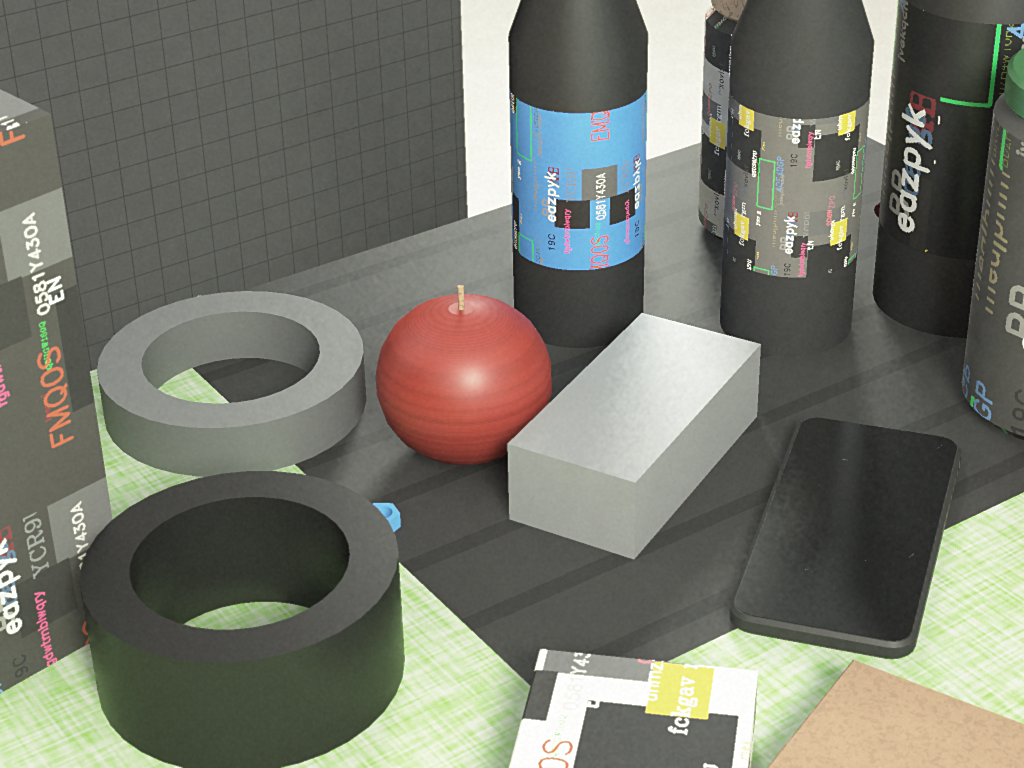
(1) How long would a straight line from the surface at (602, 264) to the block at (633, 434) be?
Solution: 0.128 metres
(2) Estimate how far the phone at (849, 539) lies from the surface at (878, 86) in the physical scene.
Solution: 2.776 metres
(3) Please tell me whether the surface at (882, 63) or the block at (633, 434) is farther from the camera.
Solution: the surface at (882, 63)
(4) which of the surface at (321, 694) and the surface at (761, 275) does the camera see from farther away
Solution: the surface at (761, 275)
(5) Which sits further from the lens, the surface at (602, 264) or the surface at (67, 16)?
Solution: the surface at (67, 16)
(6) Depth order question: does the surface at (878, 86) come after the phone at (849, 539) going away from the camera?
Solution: yes
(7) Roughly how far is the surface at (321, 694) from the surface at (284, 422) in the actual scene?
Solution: 0.176 metres
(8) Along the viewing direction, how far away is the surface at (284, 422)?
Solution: 0.816 metres
